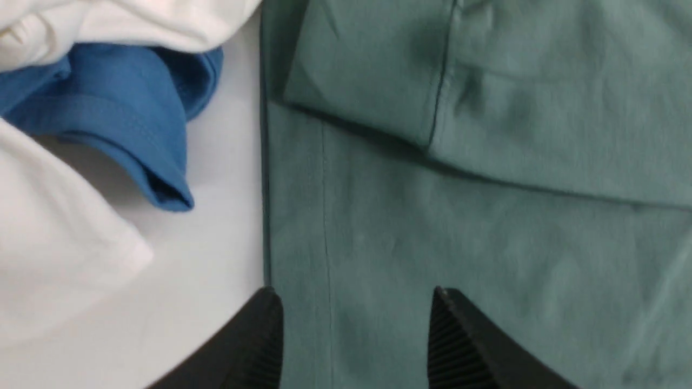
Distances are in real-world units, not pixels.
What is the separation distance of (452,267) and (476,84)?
7.3 centimetres

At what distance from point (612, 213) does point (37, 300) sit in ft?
0.675

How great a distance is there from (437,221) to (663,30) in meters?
0.122

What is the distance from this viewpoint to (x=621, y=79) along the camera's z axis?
0.639ft

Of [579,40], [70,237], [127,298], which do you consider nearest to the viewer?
[70,237]

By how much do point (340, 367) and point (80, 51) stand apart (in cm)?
14.0

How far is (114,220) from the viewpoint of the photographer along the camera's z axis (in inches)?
6.30

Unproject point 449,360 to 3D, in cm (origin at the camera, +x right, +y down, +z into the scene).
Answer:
(2.1, 3.3, 10.0)

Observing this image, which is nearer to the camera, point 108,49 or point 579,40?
point 108,49

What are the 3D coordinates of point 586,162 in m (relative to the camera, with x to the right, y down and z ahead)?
(0.091, -0.015, 0.189)

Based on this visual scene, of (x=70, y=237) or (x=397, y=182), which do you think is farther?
(x=397, y=182)

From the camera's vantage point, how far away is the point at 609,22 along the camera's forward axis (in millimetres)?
199

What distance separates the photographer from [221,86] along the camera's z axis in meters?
0.193

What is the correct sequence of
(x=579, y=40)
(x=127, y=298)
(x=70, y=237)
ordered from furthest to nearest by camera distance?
1. (x=579, y=40)
2. (x=127, y=298)
3. (x=70, y=237)

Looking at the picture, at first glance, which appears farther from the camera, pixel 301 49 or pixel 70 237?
pixel 301 49

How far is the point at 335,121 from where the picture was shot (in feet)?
0.624

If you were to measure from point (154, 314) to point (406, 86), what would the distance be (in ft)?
0.415

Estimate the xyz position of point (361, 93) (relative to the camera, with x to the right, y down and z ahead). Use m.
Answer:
(0.005, -0.042, 0.192)

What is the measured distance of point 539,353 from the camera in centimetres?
17.6

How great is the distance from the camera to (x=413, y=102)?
190 millimetres

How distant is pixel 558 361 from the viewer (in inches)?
6.92

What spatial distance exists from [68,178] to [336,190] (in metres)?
0.088

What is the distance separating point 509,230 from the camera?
0.604 ft
